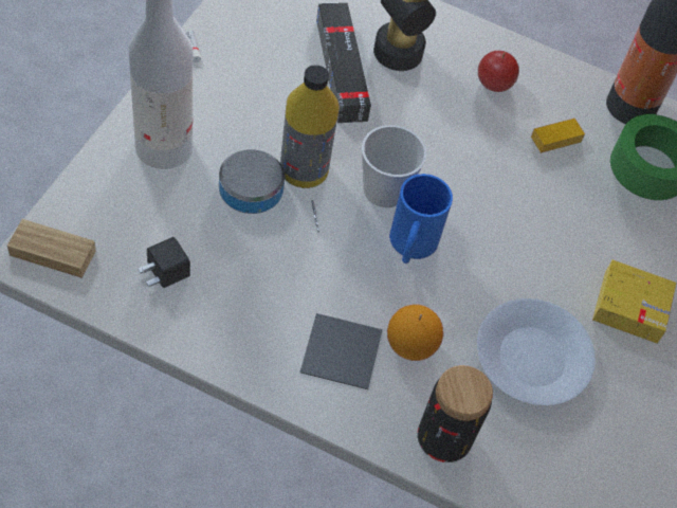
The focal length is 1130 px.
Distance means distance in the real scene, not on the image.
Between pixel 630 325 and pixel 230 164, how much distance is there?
55.1 cm

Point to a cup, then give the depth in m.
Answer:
(392, 159), 1.505 m

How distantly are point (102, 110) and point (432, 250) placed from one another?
4.951 ft

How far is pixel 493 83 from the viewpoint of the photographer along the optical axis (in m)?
1.598

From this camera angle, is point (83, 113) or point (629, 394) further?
point (83, 113)

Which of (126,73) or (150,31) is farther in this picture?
(126,73)

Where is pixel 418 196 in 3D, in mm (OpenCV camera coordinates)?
(103, -74, 1448)

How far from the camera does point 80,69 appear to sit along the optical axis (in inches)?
110.75

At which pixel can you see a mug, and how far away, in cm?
(415,227), 138.1 cm

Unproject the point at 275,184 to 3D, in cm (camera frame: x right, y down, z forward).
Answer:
(-8.1, -8.9, 145.5)

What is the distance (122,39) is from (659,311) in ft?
6.090

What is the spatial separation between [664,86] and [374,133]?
425 millimetres

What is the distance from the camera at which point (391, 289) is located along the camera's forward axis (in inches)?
56.20

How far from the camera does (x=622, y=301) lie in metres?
1.415

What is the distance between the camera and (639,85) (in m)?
1.559

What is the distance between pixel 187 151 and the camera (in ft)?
4.894

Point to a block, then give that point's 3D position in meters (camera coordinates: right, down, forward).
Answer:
[557, 135], at (0.308, -0.165, 1.574)

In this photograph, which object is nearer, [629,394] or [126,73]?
[629,394]

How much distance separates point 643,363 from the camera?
1.406 meters

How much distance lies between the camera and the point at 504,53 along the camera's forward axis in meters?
1.585
